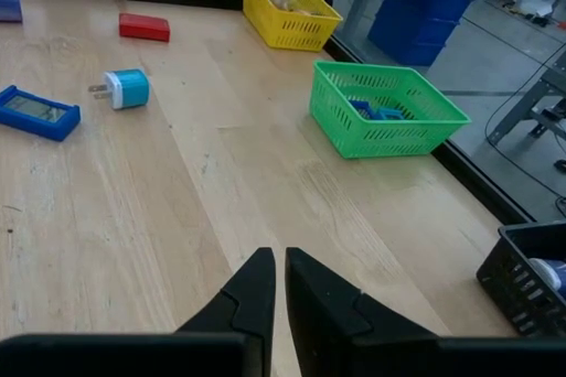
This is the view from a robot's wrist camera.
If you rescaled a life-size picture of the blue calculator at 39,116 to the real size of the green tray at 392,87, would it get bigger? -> yes
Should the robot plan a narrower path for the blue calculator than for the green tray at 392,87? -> yes
